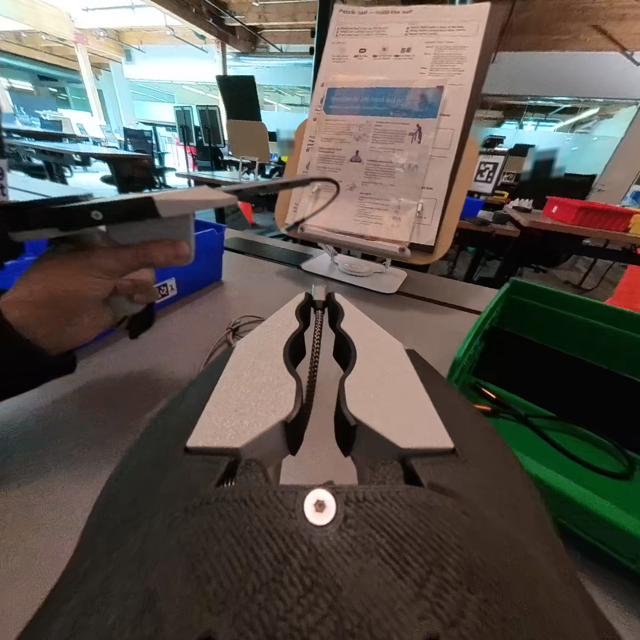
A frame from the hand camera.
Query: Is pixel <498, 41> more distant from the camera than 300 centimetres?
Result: Yes.
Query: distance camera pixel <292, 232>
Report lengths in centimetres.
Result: 53.3 centimetres.
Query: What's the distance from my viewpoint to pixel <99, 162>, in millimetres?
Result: 4060 millimetres.
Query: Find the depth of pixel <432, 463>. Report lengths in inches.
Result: 2.4 inches.
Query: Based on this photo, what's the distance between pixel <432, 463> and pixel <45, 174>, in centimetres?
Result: 481.0 centimetres.
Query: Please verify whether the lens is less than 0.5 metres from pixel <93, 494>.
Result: Yes.
